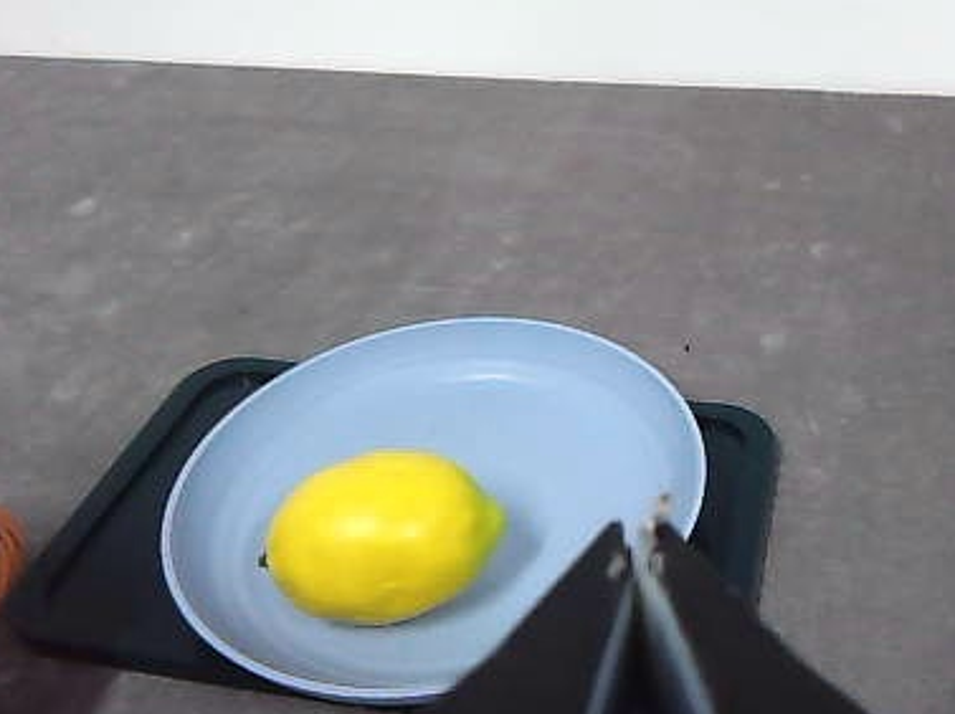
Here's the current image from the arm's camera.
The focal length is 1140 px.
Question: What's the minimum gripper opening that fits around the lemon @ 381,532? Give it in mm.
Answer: About 74 mm.

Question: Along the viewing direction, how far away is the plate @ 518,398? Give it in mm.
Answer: About 496 mm.

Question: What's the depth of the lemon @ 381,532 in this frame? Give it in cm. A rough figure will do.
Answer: About 38 cm.

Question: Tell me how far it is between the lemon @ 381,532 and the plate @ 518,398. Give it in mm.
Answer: About 128 mm.

